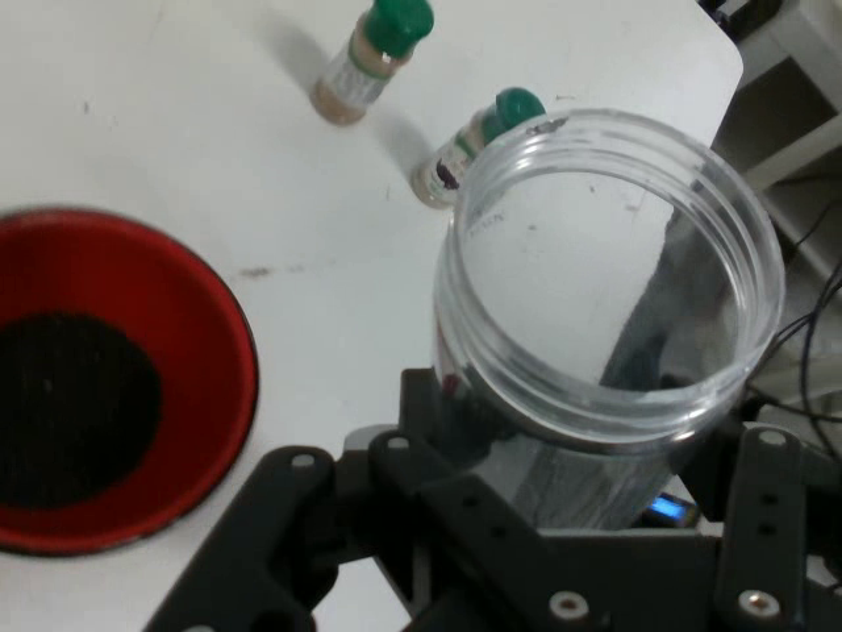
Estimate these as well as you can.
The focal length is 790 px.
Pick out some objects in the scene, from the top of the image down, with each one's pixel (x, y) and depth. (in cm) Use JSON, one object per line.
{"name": "spice bottle", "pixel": [384, 38], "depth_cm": 46.0}
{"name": "spice bottle", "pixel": [437, 181], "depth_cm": 52.9}
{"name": "red bowl", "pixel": [129, 275], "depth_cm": 38.8}
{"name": "black granules", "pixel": [79, 400], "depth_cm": 37.7}

